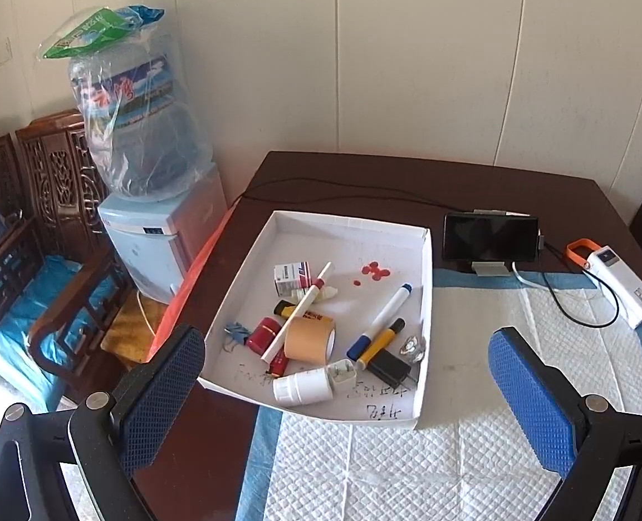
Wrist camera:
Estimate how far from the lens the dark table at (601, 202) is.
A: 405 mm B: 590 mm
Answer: B
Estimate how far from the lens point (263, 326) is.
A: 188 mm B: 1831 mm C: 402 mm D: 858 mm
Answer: C
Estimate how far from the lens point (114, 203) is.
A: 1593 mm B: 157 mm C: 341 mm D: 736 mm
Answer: D
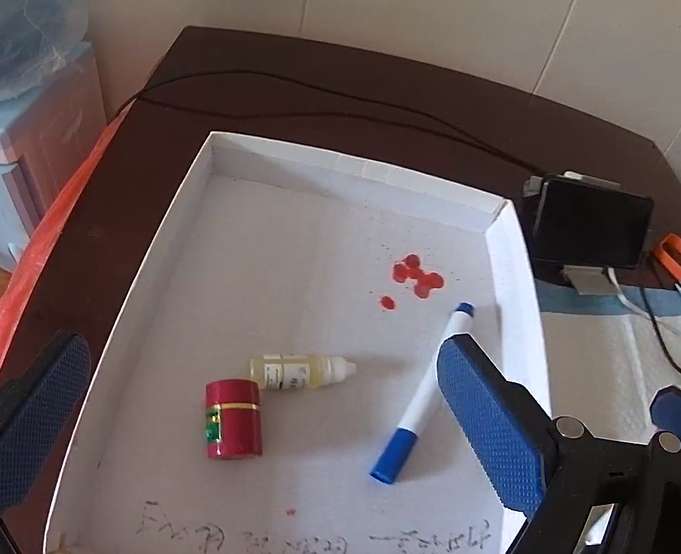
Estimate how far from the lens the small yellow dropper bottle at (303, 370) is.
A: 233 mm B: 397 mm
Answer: A
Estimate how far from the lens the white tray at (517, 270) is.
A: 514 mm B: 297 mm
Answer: B
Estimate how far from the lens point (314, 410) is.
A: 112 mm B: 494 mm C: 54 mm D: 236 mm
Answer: D
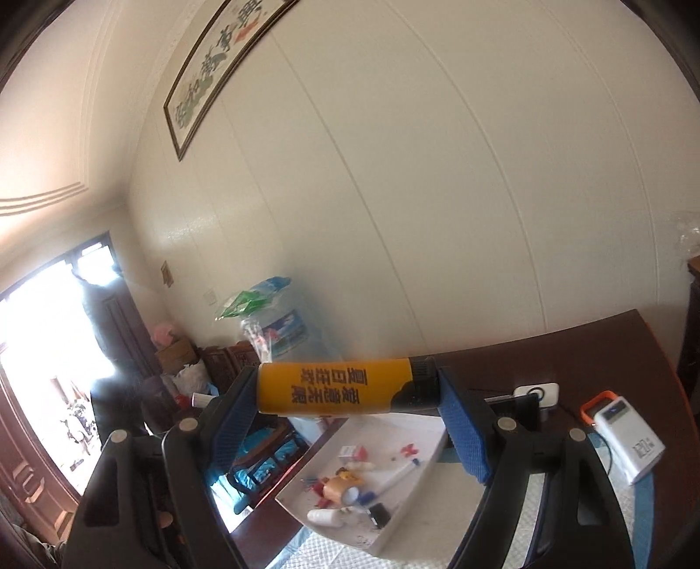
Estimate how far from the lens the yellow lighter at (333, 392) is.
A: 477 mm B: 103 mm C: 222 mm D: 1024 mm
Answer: B
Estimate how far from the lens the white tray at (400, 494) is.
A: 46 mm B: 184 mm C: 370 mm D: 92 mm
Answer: C
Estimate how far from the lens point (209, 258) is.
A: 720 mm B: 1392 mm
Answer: B
